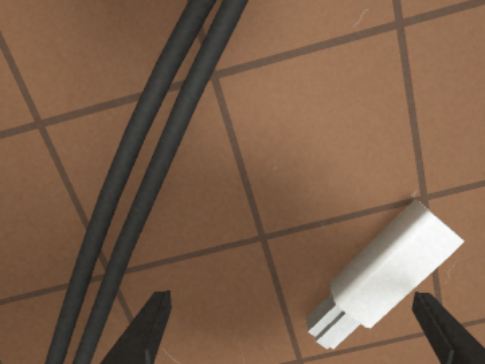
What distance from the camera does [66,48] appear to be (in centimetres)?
10.7

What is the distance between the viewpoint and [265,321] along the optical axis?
0.14m

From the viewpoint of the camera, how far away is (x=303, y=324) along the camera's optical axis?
0.14 m

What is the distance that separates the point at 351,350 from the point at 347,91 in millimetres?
96

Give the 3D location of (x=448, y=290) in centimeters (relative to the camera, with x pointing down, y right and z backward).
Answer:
(3.9, 7.3, -12.8)

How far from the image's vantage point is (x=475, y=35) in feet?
0.33

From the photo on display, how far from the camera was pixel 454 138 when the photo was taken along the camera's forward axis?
0.361 ft

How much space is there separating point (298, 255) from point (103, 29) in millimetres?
92

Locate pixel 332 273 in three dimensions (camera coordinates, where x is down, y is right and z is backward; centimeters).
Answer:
(3.2, 3.2, -12.8)

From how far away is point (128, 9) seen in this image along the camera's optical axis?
10.3cm

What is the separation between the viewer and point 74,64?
0.11 meters

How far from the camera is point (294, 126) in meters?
0.11

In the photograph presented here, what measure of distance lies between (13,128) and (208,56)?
64 mm

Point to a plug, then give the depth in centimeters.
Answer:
[383,274], 11.2 centimeters
